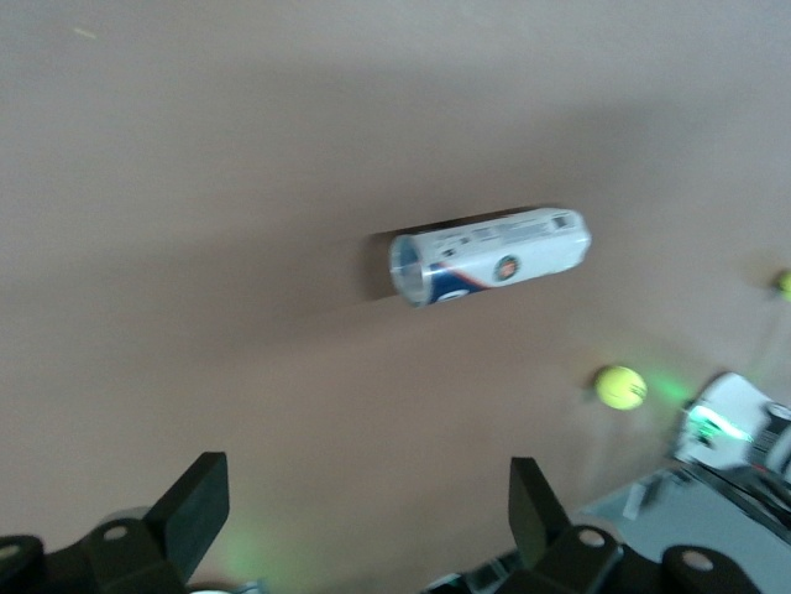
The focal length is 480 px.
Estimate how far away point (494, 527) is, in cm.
84.5
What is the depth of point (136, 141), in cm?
36.4
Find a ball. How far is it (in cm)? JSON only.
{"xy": [622, 390], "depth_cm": 74.7}
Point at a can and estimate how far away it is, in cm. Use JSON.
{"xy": [443, 265], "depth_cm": 45.5}
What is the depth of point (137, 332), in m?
0.426
